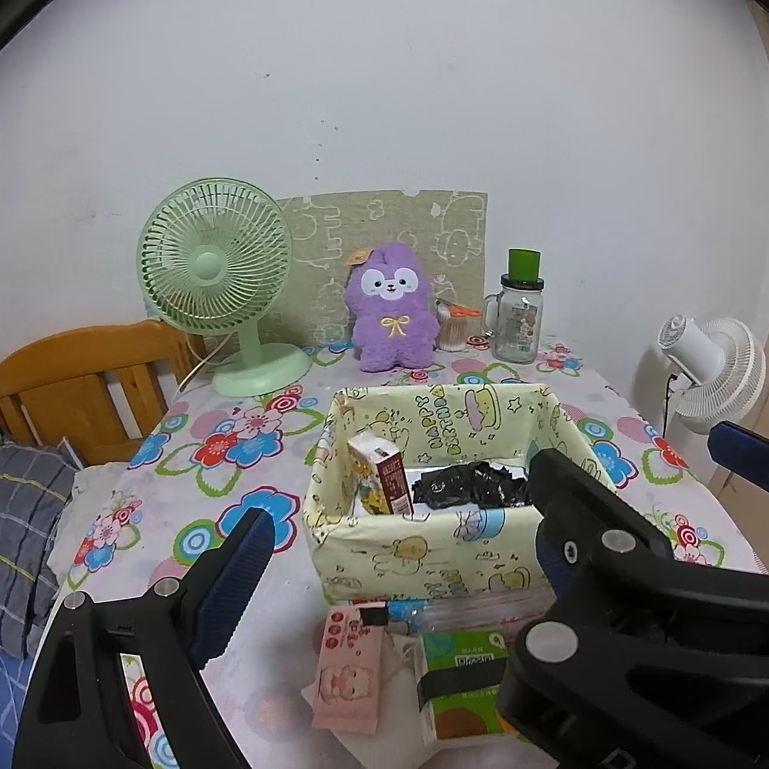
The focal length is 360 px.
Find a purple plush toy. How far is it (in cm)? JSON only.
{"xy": [387, 289], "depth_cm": 55.1}
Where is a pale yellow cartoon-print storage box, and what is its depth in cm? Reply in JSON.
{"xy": [436, 553], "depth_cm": 20.4}
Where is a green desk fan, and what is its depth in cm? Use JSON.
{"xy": [213, 257], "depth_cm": 36.8}
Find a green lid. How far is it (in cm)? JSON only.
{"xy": [522, 260], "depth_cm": 50.9}
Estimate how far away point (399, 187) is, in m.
0.550
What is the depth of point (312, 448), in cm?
41.3
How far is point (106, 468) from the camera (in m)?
0.504
